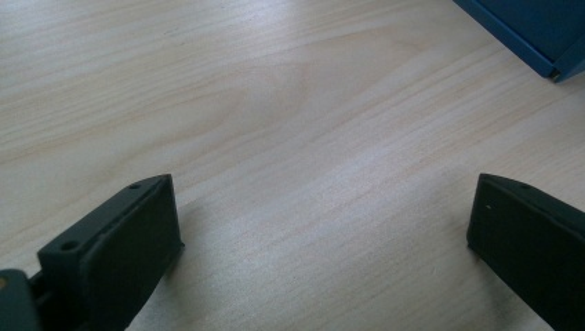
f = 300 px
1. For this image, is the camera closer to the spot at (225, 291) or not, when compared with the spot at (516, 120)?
yep
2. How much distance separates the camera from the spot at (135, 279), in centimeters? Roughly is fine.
roughly 6 cm
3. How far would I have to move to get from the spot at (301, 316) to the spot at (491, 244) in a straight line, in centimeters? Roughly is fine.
roughly 5 cm
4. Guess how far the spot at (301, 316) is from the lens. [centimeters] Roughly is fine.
roughly 9 cm
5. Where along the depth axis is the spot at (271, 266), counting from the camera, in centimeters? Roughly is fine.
roughly 9 cm
